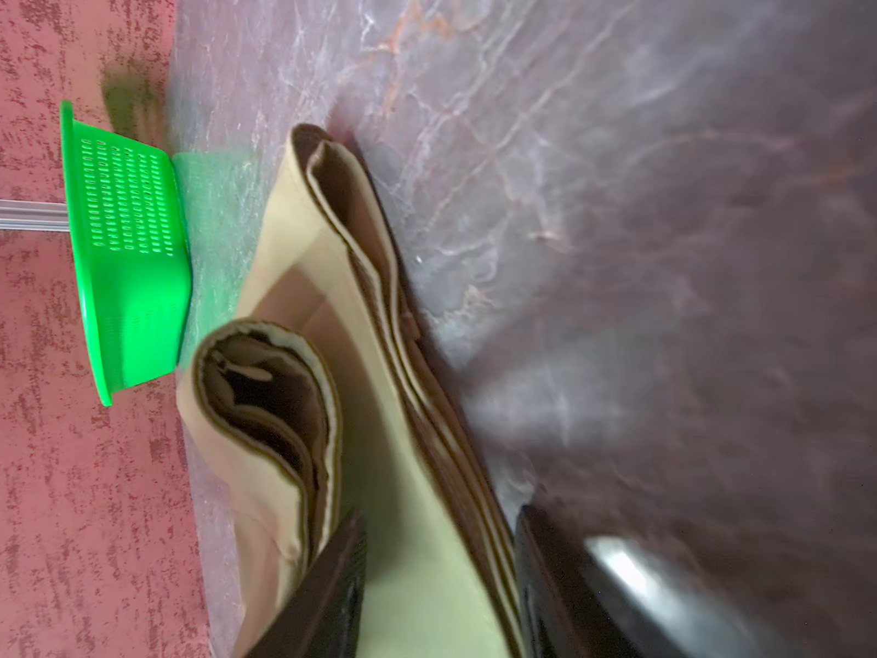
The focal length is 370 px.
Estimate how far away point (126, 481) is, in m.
0.646
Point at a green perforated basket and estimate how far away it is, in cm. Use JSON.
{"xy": [123, 199], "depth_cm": 40.8}
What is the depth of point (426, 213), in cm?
11.5
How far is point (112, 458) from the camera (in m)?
0.641
